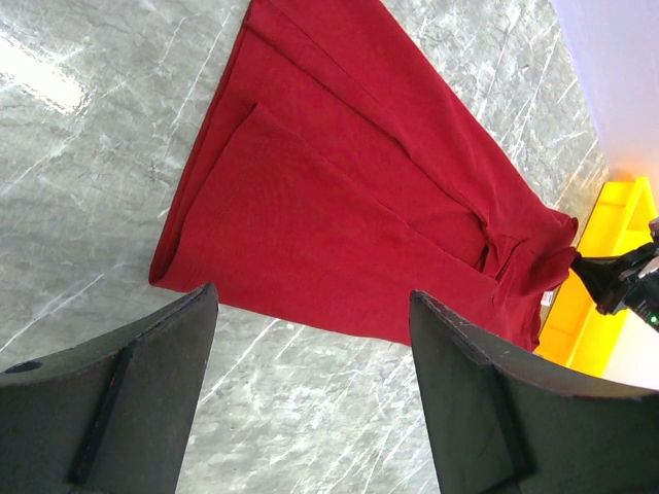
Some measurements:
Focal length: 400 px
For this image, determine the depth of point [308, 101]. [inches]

12.2 in.

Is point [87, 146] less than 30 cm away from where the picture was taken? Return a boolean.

True

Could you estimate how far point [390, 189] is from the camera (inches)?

15.2 in.

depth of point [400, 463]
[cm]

52.4 cm.

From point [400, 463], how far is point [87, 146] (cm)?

50.7 cm.

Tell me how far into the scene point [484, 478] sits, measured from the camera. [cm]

7.9 cm.

